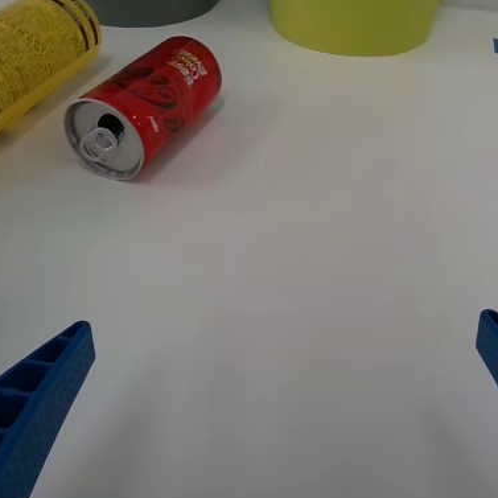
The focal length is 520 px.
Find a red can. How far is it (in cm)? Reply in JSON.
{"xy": [144, 103], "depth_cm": 29.1}
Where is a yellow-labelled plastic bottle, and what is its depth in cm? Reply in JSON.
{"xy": [24, 62], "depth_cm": 32.9}
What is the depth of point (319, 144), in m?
0.35
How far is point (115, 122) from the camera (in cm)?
29.5
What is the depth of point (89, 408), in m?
0.20
